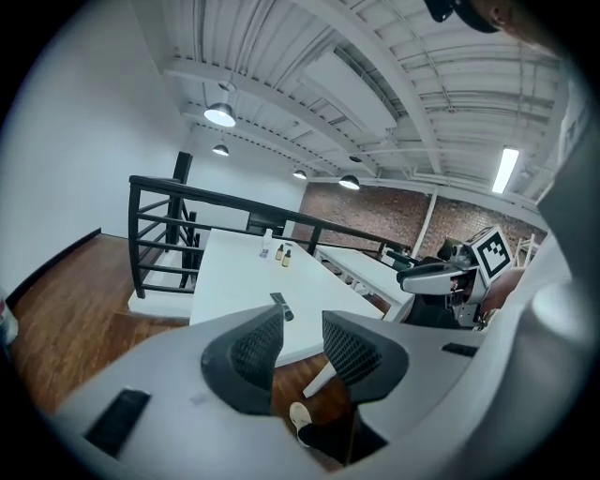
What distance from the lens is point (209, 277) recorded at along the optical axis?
386 millimetres

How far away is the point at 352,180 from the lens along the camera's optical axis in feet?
10.268

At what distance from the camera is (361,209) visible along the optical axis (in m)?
4.483

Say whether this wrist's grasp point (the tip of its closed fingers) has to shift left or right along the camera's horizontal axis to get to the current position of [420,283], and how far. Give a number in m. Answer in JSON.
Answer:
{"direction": "right", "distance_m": 0.174}

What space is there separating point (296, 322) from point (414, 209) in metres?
4.113

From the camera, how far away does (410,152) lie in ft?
7.924

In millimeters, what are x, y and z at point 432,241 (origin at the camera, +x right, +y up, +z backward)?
(3040, -138, -2658)

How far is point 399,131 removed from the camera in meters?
2.003

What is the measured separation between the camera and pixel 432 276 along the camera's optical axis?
0.170 m

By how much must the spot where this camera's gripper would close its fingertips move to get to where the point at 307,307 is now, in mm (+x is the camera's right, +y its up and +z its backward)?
(7, -173, -304)

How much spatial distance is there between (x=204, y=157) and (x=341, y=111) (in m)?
5.166

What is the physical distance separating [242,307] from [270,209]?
2.575 ft

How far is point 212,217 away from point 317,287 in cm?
601.1

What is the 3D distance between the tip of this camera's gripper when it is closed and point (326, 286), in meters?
0.515

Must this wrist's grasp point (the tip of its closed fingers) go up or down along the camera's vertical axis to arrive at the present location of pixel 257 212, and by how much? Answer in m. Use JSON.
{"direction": "up", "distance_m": 0.220}

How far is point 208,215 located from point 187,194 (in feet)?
17.576

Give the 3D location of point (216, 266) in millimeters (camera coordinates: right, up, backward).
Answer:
(-311, -112, -456)

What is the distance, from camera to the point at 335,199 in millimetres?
5530

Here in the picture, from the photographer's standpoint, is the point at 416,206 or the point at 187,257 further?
the point at 416,206

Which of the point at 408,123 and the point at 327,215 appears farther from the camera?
the point at 327,215

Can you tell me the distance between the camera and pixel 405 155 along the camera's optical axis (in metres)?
2.493

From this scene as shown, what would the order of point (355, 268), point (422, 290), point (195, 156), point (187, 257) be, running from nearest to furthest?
point (422, 290) → point (355, 268) → point (187, 257) → point (195, 156)

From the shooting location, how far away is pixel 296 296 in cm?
45.5

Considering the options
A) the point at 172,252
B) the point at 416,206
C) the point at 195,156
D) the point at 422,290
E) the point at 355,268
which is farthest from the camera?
the point at 195,156

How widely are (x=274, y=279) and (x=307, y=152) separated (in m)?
5.078

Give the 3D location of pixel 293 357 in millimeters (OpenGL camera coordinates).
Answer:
(-21, -283, -269)

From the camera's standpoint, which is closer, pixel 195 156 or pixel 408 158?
pixel 408 158
